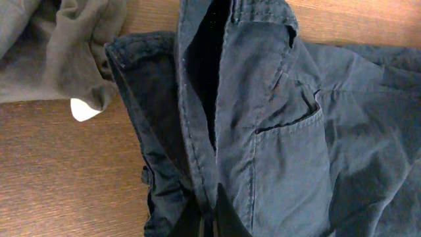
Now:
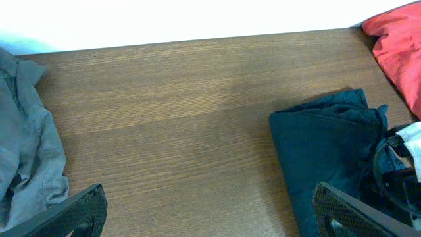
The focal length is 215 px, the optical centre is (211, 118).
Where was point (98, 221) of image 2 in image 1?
on the gripper
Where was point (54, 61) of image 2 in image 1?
out of view
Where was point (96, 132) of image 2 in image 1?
out of view
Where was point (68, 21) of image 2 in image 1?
out of view
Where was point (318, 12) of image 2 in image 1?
out of view
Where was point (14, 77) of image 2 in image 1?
out of view
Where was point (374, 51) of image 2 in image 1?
out of view
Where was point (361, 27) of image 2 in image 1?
out of view
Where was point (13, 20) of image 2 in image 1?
out of view
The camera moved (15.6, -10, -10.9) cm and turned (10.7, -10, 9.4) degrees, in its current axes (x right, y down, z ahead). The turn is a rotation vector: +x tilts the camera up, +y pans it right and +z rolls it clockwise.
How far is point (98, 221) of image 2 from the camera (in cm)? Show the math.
Match in image 1: it moves with the camera, so can't triangulate
Depth by eye ≈ 8.8 cm
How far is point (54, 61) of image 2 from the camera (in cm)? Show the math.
Match in image 1: out of view, so can't triangulate
Depth by eye ≈ 34.7 cm
